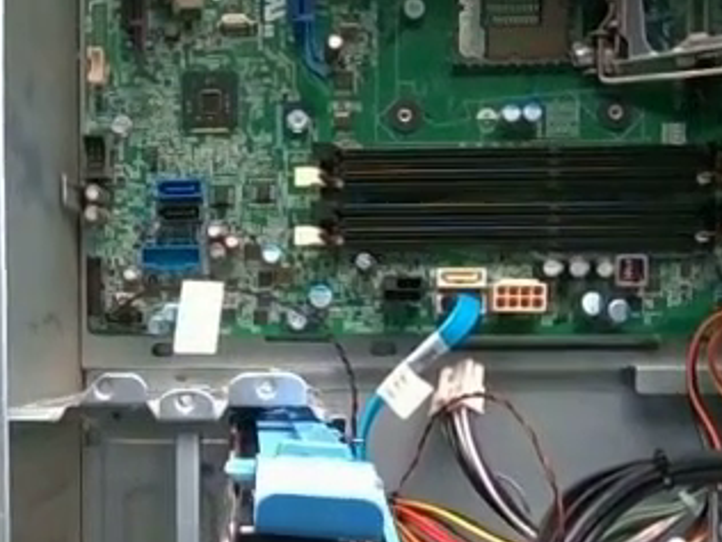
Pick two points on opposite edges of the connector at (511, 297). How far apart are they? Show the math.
Actual size ≈ 2.1 cm
Endpoints: (490, 297), (549, 297)
Size in the image = 549 - 490 = 59 px
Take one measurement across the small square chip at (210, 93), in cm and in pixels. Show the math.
Actual size ≈ 2.3 cm
Endpoints: (210, 72), (210, 133)
Size in the image = 133 - 72 = 61 px
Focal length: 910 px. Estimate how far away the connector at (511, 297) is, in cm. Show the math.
Distance = focal length * actual size / size in the image = 910 * 2.1 / 59 = 32.4 cm
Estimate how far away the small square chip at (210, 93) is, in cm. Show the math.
Distance = focal length * actual size / size in the image = 910 * 2.3 / 61 = 34.3 cm
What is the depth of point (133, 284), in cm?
34.2
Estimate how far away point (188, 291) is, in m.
0.282
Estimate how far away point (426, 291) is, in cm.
33.2
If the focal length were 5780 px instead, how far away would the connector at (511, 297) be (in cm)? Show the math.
Distance = focal length * actual size / size in the image = 5780 * 2.1 / 59 = 205.7 cm
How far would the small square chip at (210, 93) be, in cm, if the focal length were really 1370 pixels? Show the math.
Distance = focal length * actual size / size in the image = 1370 * 2.3 / 61 = 51.7 cm
